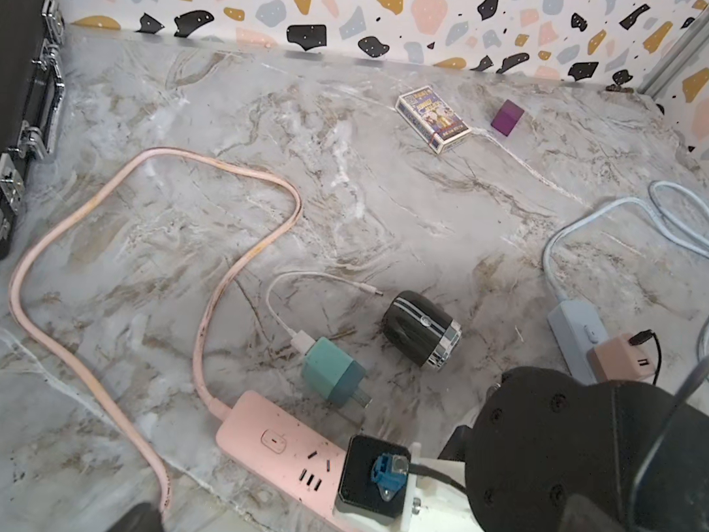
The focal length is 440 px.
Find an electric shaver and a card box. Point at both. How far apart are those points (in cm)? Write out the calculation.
Electric shaver: pixel (421, 329), depth ≈ 38.7 cm
Card box: pixel (431, 117), depth ≈ 56.1 cm
Offset in the image plane ≈ 23.5 cm
Depth offset = 56.1 − 38.7 = 17.4 cm
Total distance = √(offset in the image plane² + depth offset²) = √(23.5² + 17.4²) = 29.2 cm
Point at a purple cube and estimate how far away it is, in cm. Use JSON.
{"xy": [506, 117], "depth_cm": 60.5}
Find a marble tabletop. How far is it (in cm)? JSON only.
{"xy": [353, 189], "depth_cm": 49.1}
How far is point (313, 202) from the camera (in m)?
0.467
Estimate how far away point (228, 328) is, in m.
0.377
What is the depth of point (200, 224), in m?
0.416
